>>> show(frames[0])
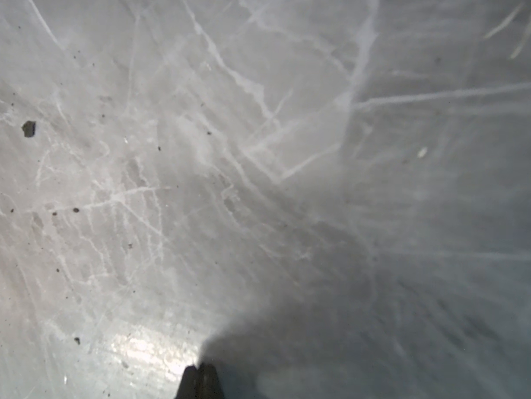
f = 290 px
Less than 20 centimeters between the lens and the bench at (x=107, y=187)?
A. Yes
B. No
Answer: A. Yes
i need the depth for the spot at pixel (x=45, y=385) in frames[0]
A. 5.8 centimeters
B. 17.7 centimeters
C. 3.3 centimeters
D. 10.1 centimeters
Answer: D. 10.1 centimeters
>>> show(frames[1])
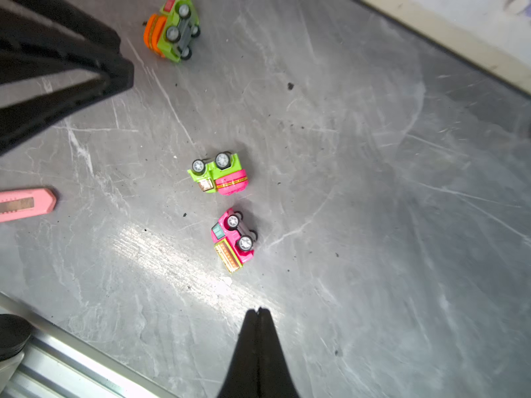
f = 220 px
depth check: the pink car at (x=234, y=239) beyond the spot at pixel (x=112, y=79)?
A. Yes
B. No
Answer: A. Yes
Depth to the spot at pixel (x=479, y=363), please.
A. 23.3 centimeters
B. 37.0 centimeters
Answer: A. 23.3 centimeters
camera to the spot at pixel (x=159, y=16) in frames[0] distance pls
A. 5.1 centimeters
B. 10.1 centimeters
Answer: B. 10.1 centimeters
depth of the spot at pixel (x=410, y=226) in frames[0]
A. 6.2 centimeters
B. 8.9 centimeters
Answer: B. 8.9 centimeters
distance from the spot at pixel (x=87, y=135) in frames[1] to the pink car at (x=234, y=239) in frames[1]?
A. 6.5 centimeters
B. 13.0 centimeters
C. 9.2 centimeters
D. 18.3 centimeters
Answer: D. 18.3 centimeters
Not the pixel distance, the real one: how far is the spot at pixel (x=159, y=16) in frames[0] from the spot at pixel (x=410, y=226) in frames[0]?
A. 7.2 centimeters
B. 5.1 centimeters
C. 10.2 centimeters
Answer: C. 10.2 centimeters
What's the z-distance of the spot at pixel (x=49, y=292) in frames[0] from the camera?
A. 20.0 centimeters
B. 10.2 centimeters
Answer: B. 10.2 centimeters
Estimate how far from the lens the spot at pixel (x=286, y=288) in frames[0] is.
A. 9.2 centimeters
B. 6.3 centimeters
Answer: A. 9.2 centimeters
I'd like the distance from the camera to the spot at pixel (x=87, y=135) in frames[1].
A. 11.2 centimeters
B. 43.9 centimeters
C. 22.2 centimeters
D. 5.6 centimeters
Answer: C. 22.2 centimeters
